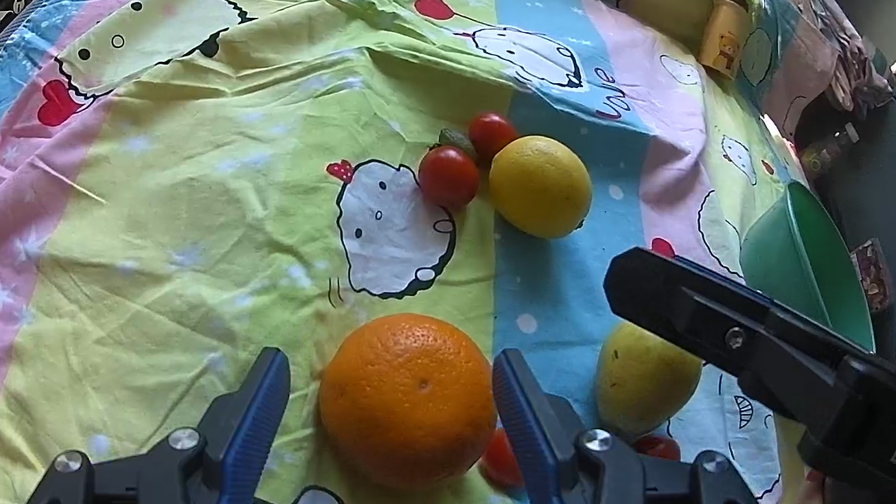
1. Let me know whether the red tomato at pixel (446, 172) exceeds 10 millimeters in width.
yes
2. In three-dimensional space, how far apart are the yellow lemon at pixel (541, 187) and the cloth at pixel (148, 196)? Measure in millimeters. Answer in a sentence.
The distance separating the yellow lemon at pixel (541, 187) and the cloth at pixel (148, 196) is roughly 196 millimeters.
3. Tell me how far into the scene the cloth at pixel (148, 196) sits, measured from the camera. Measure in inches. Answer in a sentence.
The camera sees the cloth at pixel (148, 196) at a depth of 7.3 inches.
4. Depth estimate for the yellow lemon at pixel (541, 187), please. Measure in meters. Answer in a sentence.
The yellow lemon at pixel (541, 187) appears at a camera distance of 0.196 meters.
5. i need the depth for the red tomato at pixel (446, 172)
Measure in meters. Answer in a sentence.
Measured from the camera, the red tomato at pixel (446, 172) is 0.211 meters away.
